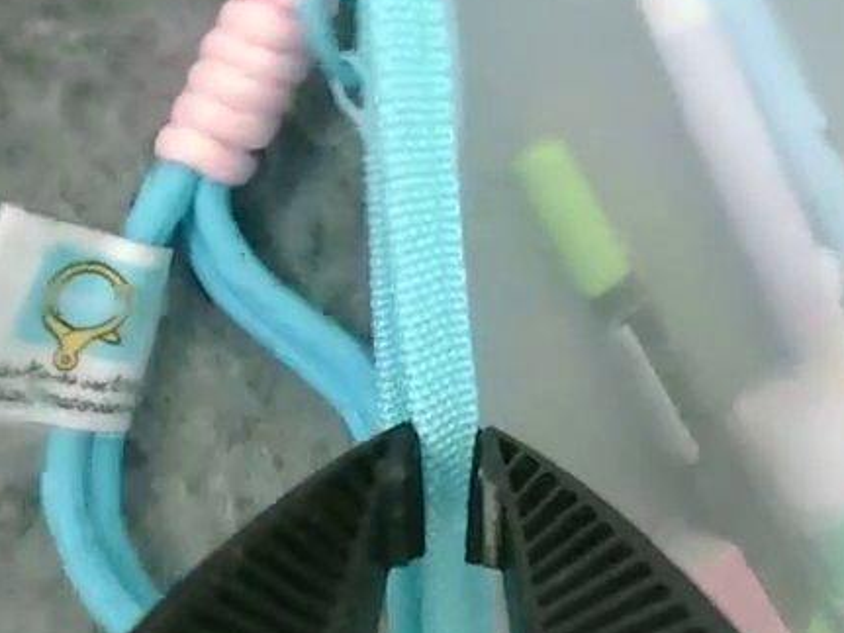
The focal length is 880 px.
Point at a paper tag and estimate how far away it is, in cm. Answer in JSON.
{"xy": [49, 345], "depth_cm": 13.9}
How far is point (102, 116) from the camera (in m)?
0.140
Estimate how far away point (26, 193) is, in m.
0.138
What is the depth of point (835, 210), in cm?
18.1
